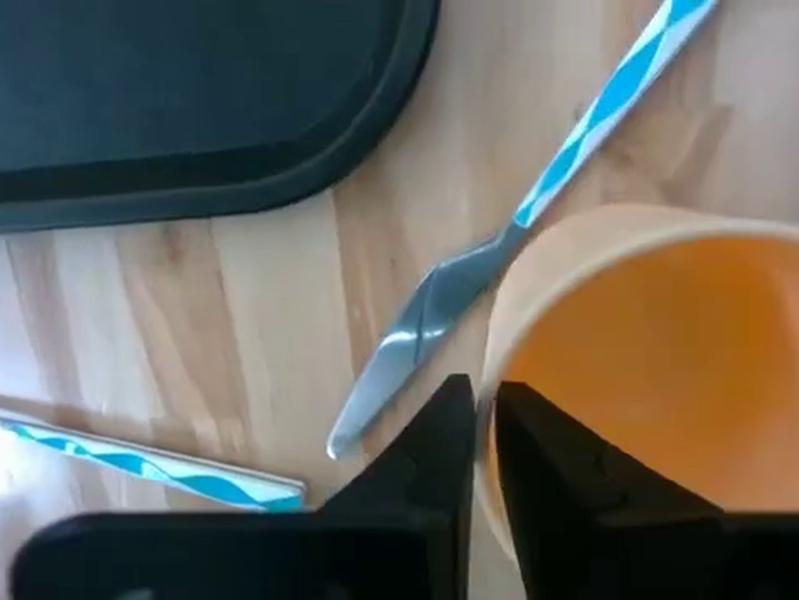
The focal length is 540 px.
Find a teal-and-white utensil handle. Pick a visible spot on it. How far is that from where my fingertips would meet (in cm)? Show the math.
Where the fingertips would meet: at (485, 399), depth ≈ 11.0 cm
Teal-and-white utensil handle: at (243, 489), depth ≈ 21.6 cm
Forward = object depth − fingertip depth = 21.6 − 11.0 = 10.6 cm
Right of the fingertips ≈ -8.7 cm
Down from the fingertips ≈ 5.5 cm
Total distance = √(forward² + right² + down²) = √(10.6² + (-8.7)² + 5.5²) = 14.8 cm
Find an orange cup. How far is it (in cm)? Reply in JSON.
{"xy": [718, 334], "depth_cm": 15.4}
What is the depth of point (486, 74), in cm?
16.7
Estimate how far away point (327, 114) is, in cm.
17.4
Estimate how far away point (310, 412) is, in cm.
20.6
